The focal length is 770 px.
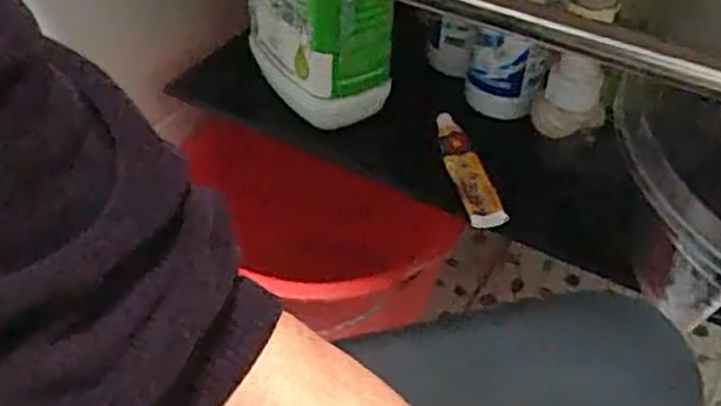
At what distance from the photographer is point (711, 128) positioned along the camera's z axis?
1.902 feet

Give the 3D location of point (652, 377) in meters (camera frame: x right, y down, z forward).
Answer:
(0.147, 0.088, 0.388)

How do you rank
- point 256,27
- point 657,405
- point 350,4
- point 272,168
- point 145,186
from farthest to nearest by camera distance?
point 272,168 → point 256,27 → point 350,4 → point 657,405 → point 145,186

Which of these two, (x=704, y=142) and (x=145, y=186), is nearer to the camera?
(x=145, y=186)

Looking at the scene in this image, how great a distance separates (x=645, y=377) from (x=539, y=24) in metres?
0.18

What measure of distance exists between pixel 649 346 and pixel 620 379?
0.02 m

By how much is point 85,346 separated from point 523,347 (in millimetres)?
223

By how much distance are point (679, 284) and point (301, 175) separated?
1.232 feet

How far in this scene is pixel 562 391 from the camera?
38.5 cm

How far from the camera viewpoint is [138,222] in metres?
0.25

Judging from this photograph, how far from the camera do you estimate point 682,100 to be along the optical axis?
57.0cm

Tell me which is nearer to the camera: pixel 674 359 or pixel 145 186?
pixel 145 186

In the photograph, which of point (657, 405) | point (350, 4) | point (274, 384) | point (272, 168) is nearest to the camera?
point (274, 384)

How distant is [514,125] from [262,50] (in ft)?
0.76

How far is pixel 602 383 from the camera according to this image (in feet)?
1.27

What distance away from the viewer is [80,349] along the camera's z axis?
254mm

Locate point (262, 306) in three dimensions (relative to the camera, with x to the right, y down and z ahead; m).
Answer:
(-0.042, 0.044, 0.329)

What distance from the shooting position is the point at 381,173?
2.121 ft

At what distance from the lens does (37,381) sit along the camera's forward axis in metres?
0.26

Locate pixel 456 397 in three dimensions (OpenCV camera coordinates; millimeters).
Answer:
(47, 96, 379)

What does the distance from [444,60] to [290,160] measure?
0.17 meters

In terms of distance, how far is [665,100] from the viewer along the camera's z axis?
569 millimetres

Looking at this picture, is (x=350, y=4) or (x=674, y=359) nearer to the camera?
(x=674, y=359)
